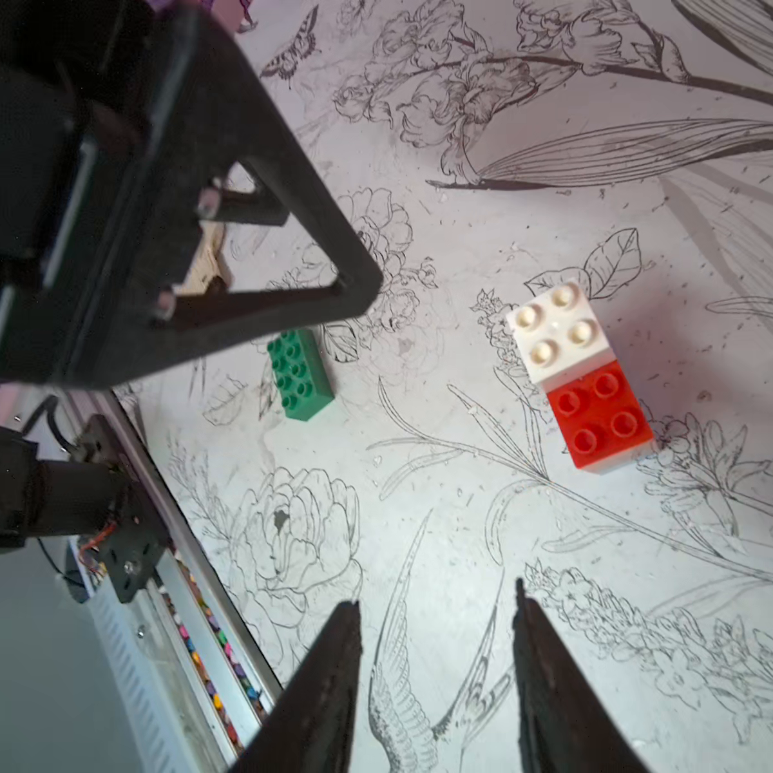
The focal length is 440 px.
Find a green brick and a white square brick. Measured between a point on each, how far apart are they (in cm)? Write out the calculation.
Green brick: pixel (300, 377), depth ≈ 31.8 cm
White square brick: pixel (558, 334), depth ≈ 17.0 cm
Gap in the image plane ≈ 14.7 cm
Depth gap = 31.8 - 17.0 = 14.8 cm
Total distance = √(gap in the image plane² + depth gap²) = √(14.7² + 14.8²) = 20.9 cm
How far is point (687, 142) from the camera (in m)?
0.24
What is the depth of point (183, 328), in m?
0.09
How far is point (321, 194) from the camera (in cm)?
9.9
